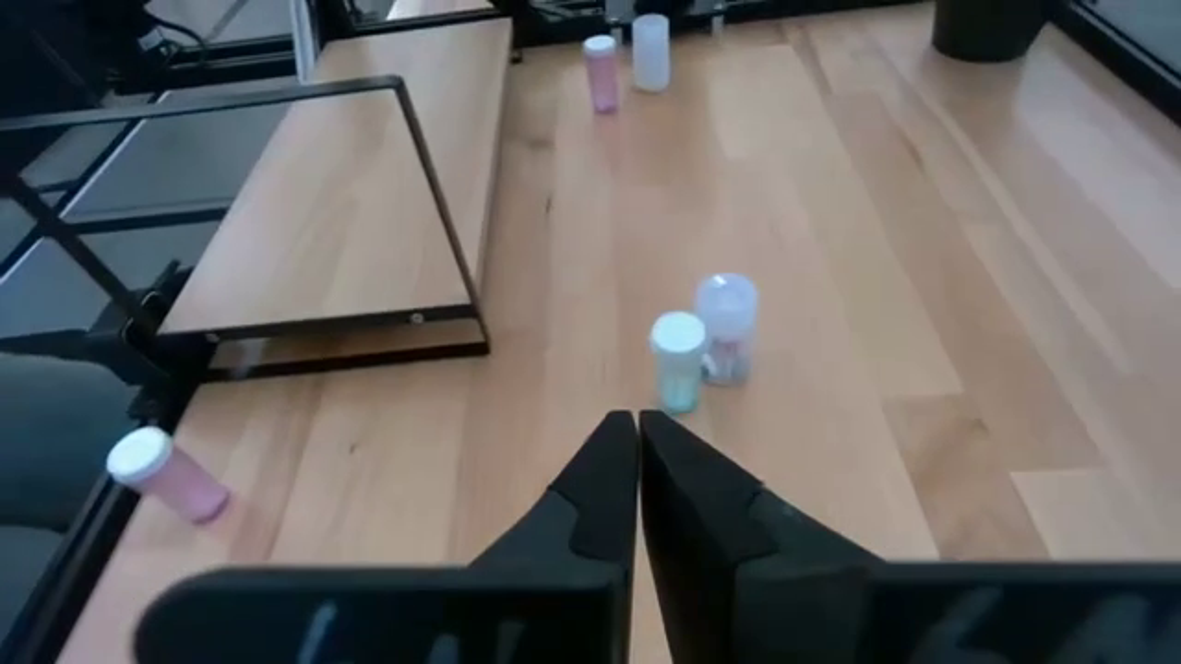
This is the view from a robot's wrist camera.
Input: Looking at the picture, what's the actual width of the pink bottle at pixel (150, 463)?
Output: ~2.5 cm.
